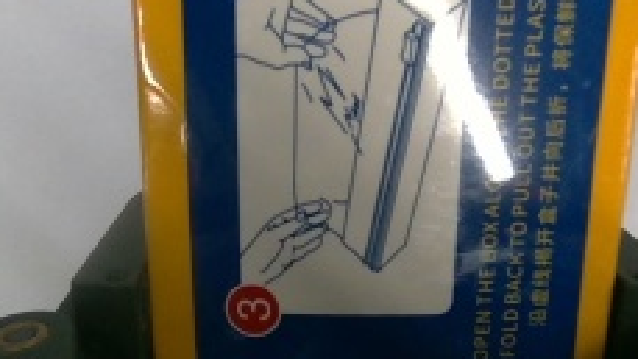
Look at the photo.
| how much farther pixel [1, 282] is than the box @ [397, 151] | 4.3 inches |
